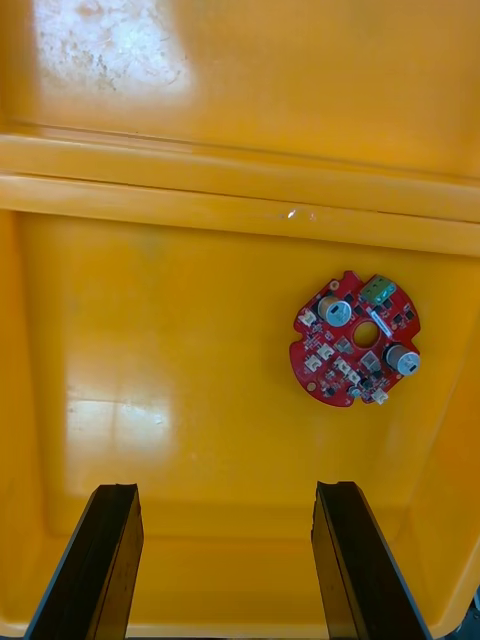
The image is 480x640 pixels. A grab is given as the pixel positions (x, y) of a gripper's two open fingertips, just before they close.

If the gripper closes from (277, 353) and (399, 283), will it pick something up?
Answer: Yes

